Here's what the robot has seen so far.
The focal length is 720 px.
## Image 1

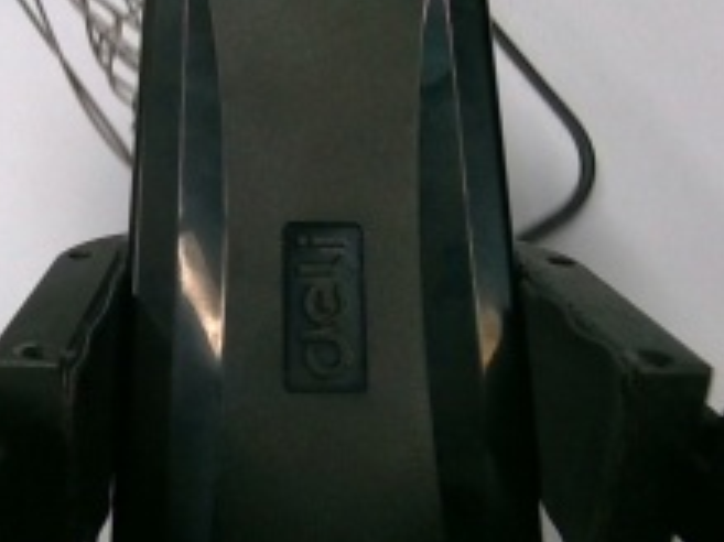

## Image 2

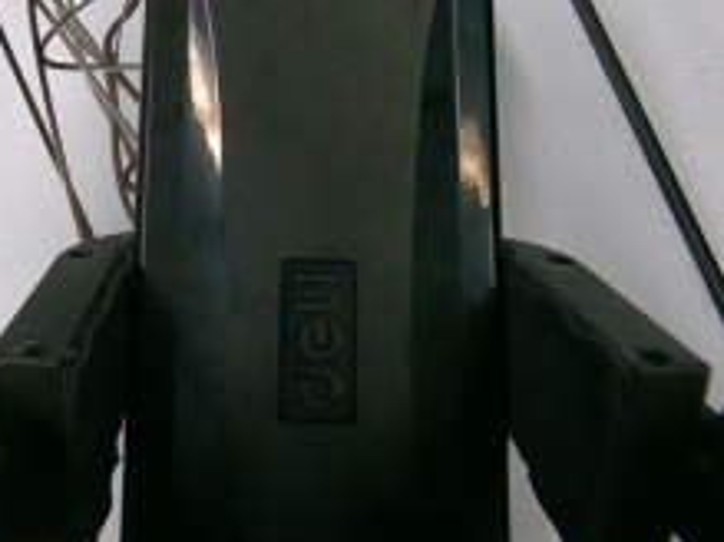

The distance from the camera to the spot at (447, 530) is 81 mm.
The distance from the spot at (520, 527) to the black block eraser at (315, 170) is 72 mm.
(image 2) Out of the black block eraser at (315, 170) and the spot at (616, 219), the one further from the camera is the spot at (616, 219).
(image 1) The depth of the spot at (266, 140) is 81 mm.
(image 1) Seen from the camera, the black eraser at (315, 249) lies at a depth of 80 mm.
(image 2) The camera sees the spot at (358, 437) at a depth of 79 mm.
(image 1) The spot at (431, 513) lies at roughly 78 mm from the camera.
